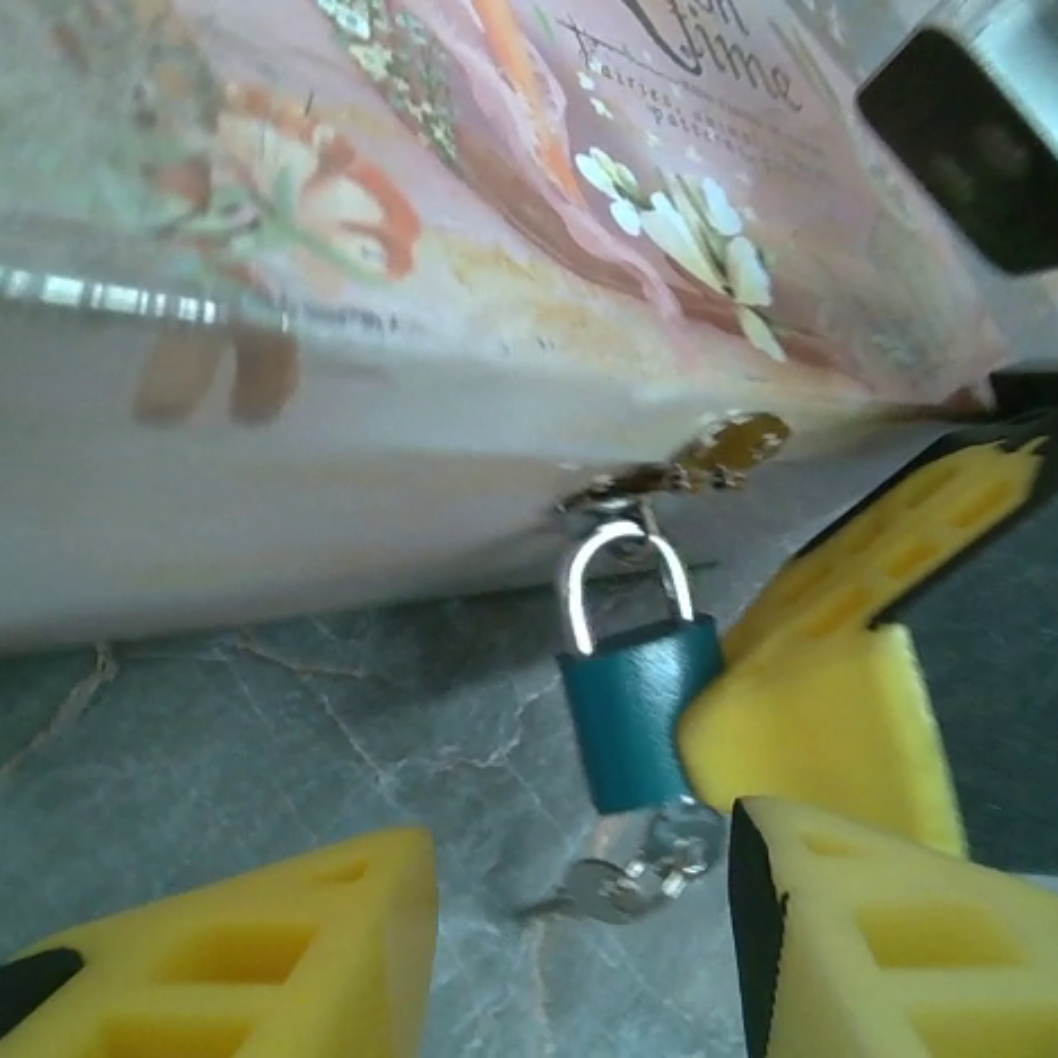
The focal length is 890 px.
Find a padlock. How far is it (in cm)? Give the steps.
Pixel: (634, 683)
Edges: (606, 520), (675, 799)
Span in the image = √((675 - 606)² + (799 - 520)²) = 287 px
Physical span ≈ 4.2 cm
Depth = focal length · physical span / span in the image = 890 · 4.2 / 287 = 13.0 cm
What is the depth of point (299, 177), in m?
0.07
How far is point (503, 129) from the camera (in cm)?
9.9
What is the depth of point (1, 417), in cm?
6.3
